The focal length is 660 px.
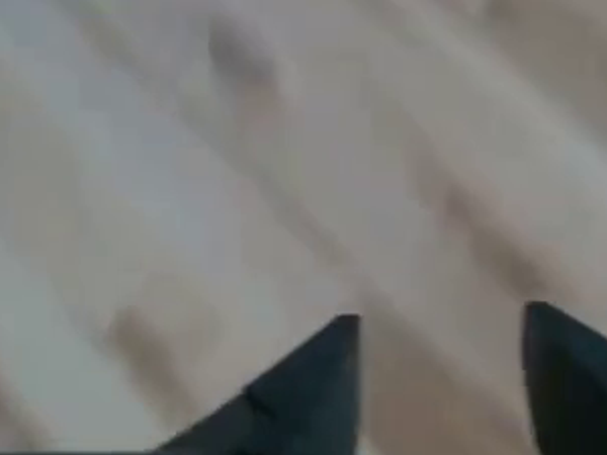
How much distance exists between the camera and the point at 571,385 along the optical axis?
78 mm

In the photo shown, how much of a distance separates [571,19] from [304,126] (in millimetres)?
106

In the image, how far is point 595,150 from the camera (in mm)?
218

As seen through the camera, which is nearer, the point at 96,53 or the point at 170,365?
the point at 170,365

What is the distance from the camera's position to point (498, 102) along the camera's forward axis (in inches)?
9.08

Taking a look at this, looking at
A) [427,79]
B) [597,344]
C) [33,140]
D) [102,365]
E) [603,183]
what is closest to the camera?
[597,344]

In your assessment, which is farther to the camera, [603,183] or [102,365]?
[102,365]

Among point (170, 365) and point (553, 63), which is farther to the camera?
point (170, 365)

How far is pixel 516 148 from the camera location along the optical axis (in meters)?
0.226

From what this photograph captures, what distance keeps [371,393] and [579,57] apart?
141mm

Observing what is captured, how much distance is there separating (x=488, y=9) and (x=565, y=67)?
36 millimetres

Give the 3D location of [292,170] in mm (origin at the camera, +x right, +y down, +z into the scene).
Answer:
(-3, -21, 250)

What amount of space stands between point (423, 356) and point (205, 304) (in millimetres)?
84

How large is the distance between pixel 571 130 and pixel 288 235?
0.109m

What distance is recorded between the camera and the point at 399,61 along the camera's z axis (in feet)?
0.798

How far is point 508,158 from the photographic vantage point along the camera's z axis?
0.227 metres

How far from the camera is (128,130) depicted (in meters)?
0.272

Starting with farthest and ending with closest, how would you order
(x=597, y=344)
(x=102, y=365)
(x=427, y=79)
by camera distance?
(x=102, y=365) > (x=427, y=79) > (x=597, y=344)

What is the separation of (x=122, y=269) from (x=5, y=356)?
6.0 centimetres

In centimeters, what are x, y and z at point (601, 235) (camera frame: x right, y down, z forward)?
(10.2, 0.3, 21.4)

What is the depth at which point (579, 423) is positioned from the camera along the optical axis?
76mm

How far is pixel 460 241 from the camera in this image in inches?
8.98

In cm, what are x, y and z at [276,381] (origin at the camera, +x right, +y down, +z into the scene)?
(-0.3, 1.8, 7.7)
